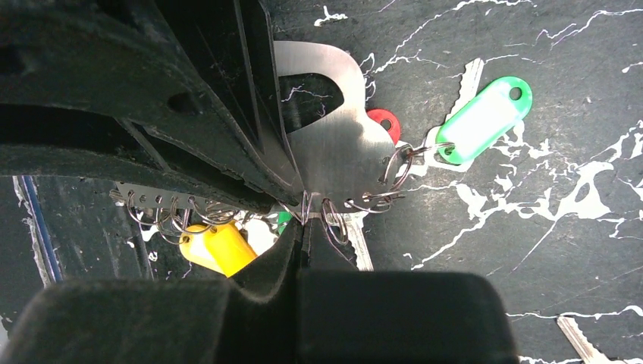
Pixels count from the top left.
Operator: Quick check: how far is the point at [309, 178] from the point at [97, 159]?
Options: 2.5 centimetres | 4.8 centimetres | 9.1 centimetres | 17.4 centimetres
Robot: 9.1 centimetres
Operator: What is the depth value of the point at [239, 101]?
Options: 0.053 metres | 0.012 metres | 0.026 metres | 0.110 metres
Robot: 0.110 metres
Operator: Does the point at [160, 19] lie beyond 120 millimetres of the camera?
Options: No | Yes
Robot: No
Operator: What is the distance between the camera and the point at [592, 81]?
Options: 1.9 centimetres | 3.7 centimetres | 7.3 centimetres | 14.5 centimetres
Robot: 14.5 centimetres
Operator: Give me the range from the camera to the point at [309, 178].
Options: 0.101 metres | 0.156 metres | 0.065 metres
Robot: 0.156 metres
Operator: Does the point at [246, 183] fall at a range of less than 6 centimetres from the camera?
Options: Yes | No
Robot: No
